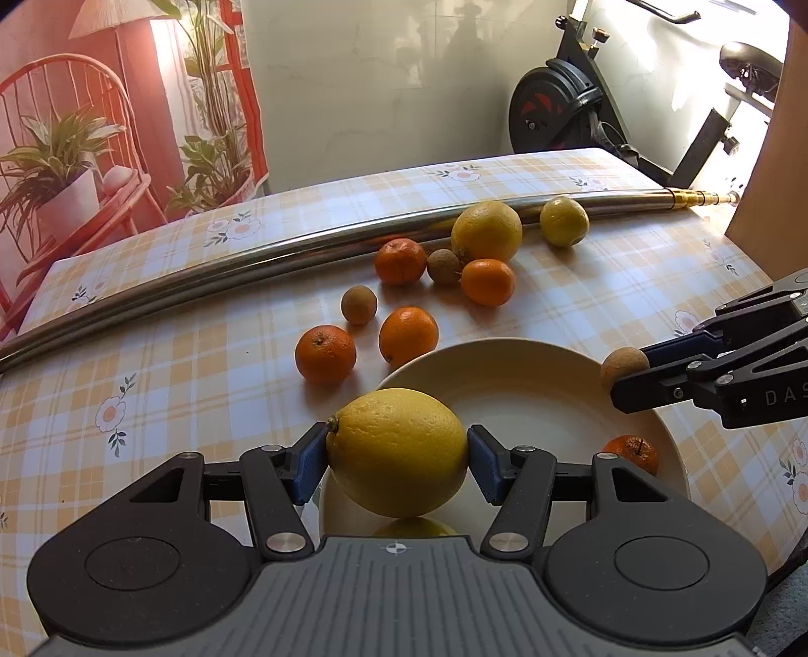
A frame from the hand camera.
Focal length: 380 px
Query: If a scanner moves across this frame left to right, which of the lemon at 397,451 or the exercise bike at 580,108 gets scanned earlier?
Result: The lemon.
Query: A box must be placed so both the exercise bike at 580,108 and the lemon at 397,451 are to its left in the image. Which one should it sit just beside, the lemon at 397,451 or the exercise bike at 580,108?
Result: The exercise bike.
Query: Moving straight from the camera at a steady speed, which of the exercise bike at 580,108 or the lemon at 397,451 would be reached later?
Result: The exercise bike.
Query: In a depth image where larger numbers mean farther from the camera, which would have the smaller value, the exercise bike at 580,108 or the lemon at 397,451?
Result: The lemon.
